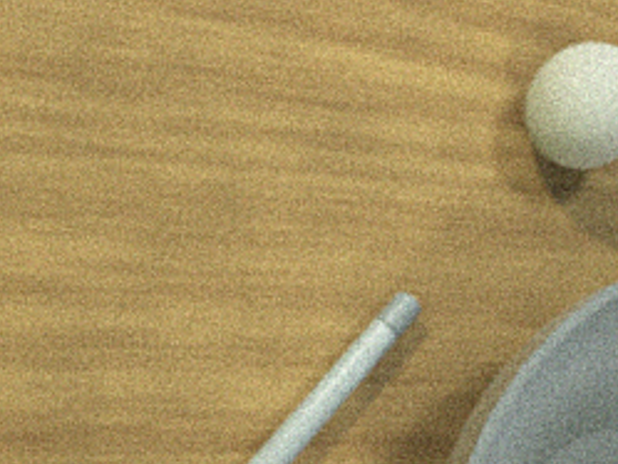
The camera sees pixel column 490, row 179 at a depth of 23cm.
The distance from the camera to the ball near column 586, row 105 is 20cm.
The pen near column 276, row 455 appears at a camera distance of 19cm.
Pixel column 529, row 70 sits 24cm from the camera.
Seen from the camera, pixel column 217, row 383 lies at a depth of 20cm.
From the viewpoint of this photo, pixel column 410, row 202 is 22cm away.
